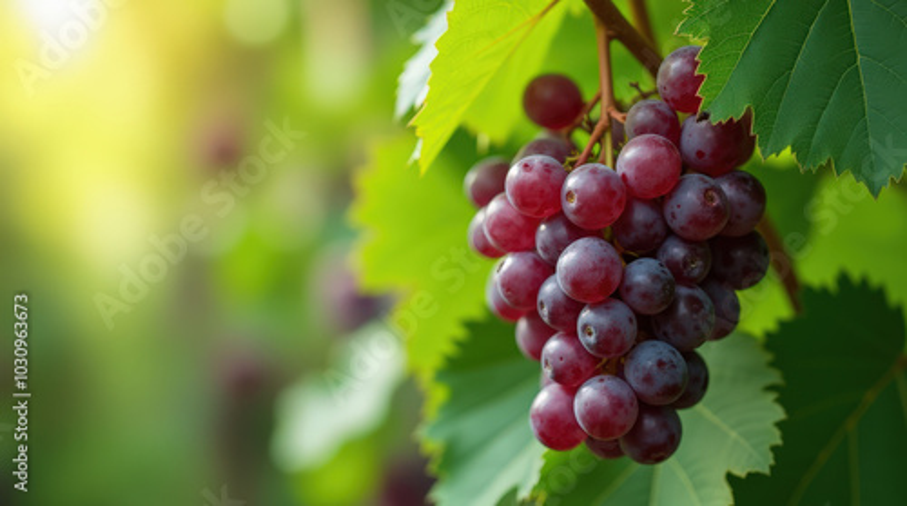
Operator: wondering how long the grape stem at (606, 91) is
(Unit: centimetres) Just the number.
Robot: 4.6
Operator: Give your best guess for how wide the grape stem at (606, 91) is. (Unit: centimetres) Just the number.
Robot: 0.3
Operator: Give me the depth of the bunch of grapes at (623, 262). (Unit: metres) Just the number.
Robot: 0.425
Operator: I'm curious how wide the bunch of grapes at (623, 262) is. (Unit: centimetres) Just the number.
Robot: 9.0
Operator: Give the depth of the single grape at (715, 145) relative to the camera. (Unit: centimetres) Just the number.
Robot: 42.3
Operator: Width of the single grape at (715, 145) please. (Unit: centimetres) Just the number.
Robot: 2.2
